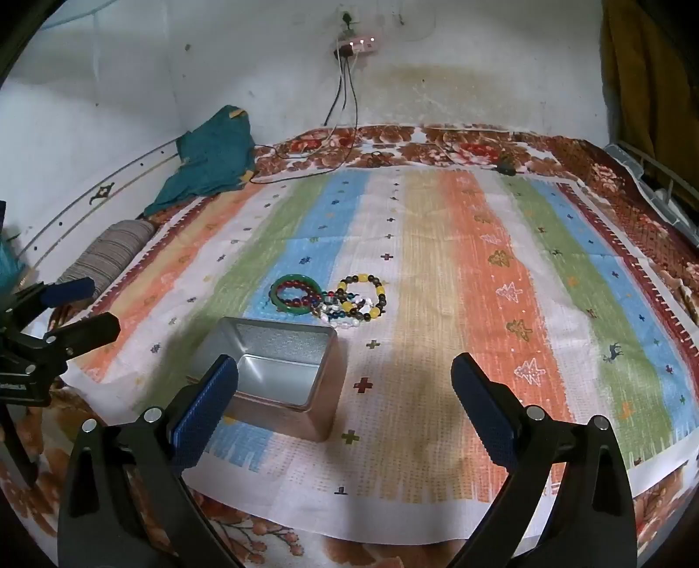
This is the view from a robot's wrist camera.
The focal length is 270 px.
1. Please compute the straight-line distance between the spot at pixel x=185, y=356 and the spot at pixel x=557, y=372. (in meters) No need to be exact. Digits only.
0.48
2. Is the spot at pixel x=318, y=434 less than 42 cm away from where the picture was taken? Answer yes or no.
yes
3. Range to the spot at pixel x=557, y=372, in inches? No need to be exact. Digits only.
9
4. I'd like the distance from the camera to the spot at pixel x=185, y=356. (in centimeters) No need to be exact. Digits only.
32
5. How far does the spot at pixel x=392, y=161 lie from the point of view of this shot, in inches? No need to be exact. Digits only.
32
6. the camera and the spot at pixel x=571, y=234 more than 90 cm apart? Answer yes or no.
no
